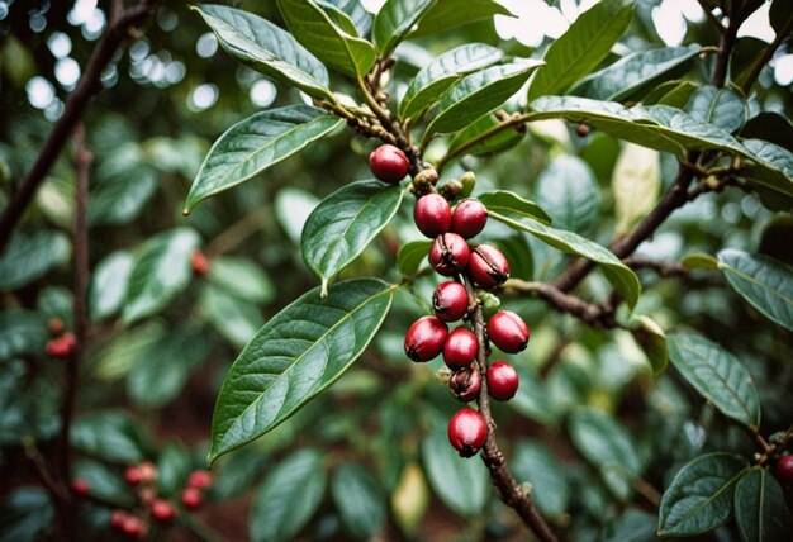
need width of the cluster of red berries at <459, 303>
(A) 1.4 inches (B) 0.7 inches
(A) 1.4 inches
I'd like to know the width of the red coffee cherry at <468, 432>. (Unit: inches)
0.5 inches
The cluster of red berries at <459, 303>: how long?
(A) 4.0 inches (B) 8.4 inches
(A) 4.0 inches
Please determine how far apart the green leaf at <297, 359> and the red coffee cherry at <468, 432> are.
(A) 2.6 inches (B) 1.8 inches
(A) 2.6 inches
From end to end, how long is the green leaf at <297, 359>?
(A) 2.1 inches (B) 3.3 inches
(B) 3.3 inches
